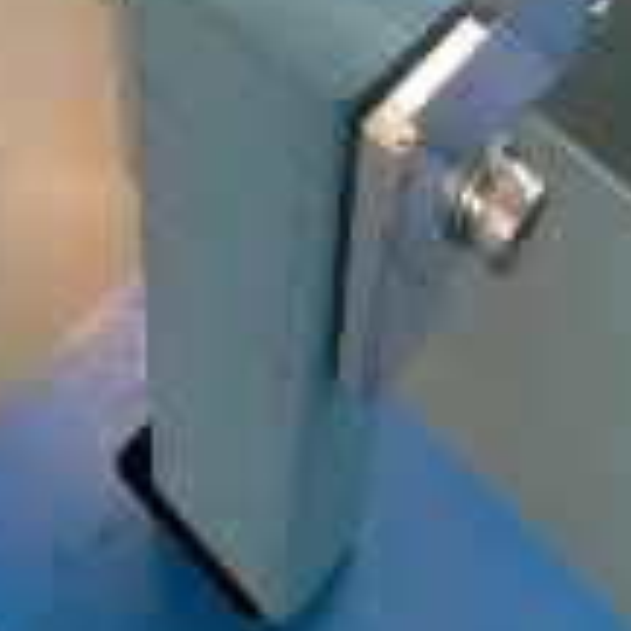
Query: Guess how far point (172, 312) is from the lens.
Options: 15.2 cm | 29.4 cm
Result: 15.2 cm
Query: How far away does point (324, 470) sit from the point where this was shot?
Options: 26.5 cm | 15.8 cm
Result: 15.8 cm
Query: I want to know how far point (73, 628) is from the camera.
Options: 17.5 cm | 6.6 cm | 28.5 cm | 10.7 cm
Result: 17.5 cm
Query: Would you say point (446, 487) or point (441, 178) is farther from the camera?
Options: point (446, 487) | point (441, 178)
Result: point (446, 487)
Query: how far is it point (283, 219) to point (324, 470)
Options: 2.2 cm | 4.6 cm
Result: 4.6 cm
